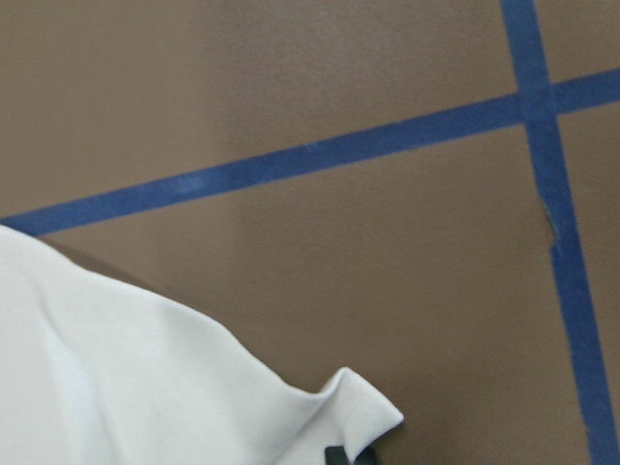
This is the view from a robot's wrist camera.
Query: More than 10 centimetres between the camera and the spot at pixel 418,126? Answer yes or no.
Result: yes
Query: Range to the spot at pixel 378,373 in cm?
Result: 15.9 centimetres
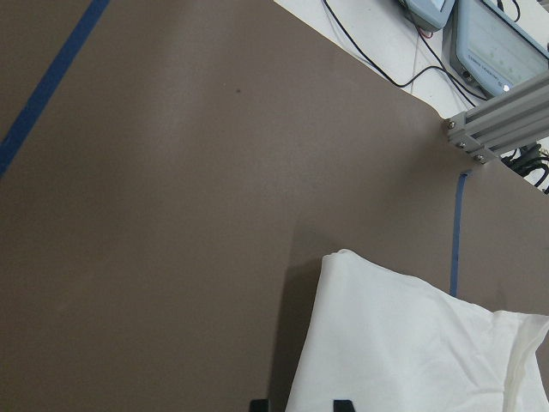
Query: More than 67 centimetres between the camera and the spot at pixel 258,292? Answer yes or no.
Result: no
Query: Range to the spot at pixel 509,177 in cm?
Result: 51.9 centimetres
